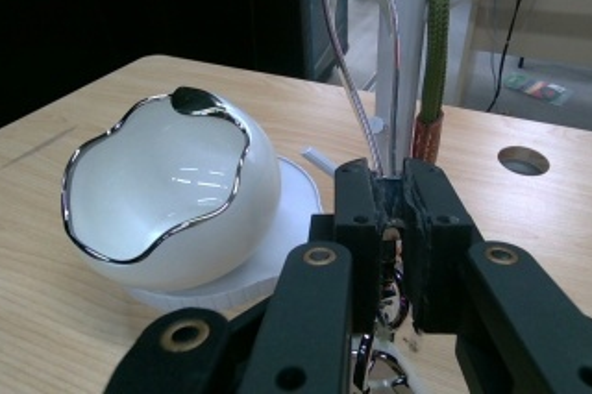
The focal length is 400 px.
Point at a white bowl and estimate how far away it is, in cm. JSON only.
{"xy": [172, 180], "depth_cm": 30.1}
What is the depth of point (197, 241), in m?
0.215
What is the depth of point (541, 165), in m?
0.407
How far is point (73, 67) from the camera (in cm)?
108.8
